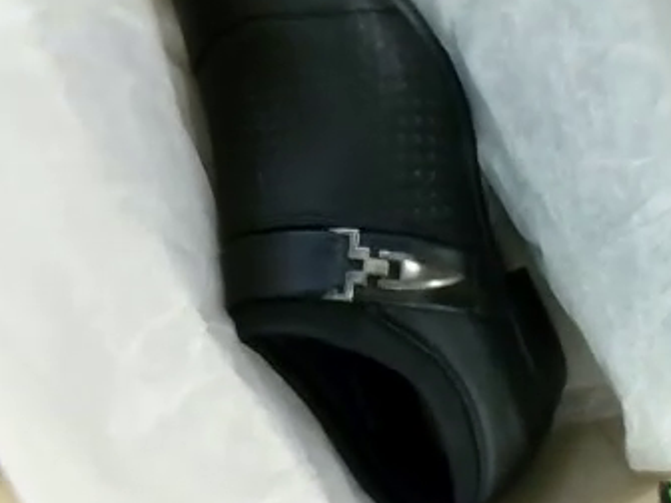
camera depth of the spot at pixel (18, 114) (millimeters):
226
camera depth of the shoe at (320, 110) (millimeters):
220
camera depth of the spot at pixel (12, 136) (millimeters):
230
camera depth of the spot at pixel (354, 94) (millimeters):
218
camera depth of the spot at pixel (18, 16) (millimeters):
214
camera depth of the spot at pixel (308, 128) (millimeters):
221
